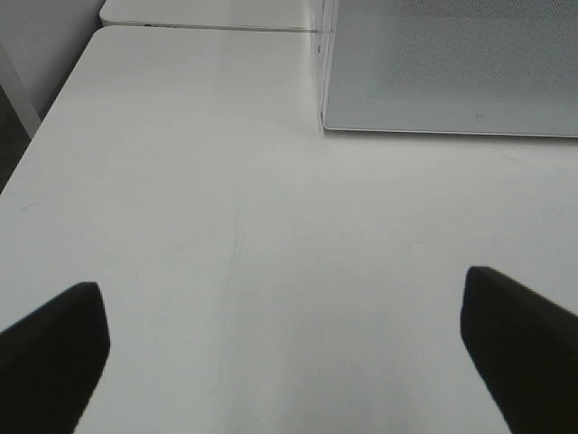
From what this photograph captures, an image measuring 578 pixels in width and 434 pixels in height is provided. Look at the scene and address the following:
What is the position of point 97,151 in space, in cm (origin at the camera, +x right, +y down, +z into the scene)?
(-23.1, -5.6, 54.5)

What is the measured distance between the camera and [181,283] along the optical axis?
421 millimetres

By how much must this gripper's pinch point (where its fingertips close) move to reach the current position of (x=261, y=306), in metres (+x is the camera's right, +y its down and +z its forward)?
(-0.023, 0.067, 0.284)

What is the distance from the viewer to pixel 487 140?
54.9 cm

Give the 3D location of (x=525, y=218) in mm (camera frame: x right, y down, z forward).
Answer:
(248, 22, 469)

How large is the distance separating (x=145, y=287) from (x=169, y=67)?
1.235 ft

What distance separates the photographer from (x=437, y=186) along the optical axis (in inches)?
19.69

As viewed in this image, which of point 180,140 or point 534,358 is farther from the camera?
point 180,140

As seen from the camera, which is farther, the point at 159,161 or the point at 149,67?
the point at 149,67

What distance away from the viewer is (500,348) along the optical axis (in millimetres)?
105

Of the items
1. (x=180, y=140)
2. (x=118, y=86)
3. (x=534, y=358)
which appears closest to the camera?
(x=534, y=358)

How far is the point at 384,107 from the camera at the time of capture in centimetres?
51.4

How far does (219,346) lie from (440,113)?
35.6 cm

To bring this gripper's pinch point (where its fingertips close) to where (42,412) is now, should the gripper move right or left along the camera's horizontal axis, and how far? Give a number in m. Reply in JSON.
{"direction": "left", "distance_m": 0.050}

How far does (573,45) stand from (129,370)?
0.52 m

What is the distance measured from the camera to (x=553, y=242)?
0.45m

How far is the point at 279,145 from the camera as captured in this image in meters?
0.55

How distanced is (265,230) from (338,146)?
155mm

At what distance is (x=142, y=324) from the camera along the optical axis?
0.39 m

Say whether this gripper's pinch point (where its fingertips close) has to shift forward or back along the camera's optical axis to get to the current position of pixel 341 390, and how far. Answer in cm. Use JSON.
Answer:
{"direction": "forward", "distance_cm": 23.4}

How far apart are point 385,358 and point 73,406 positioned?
1.018ft

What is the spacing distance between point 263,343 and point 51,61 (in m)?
0.65

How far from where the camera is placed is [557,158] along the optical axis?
527mm

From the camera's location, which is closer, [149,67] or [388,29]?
[388,29]

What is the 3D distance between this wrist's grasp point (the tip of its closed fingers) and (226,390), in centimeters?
26.8

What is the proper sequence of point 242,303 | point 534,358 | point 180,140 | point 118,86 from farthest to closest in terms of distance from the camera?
point 118,86 → point 180,140 → point 242,303 → point 534,358

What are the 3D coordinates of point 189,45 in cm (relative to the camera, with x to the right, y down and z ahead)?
(-15.5, -24.0, 70.9)
